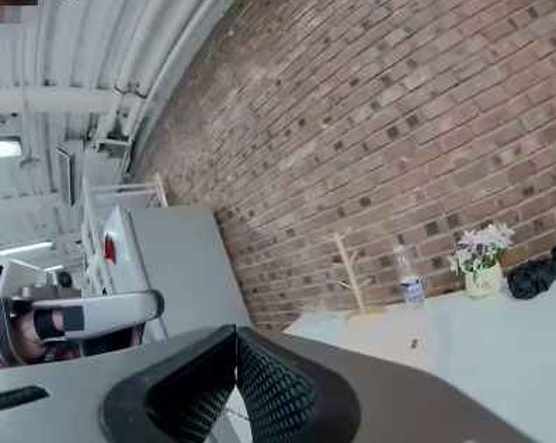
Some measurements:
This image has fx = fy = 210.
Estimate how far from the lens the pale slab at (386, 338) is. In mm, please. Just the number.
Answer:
579
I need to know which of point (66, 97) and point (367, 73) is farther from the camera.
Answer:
point (66, 97)
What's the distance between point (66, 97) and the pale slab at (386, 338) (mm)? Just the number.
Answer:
2444
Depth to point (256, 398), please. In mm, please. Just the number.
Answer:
83
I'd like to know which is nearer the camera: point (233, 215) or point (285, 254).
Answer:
point (285, 254)
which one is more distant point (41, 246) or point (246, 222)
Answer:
point (41, 246)
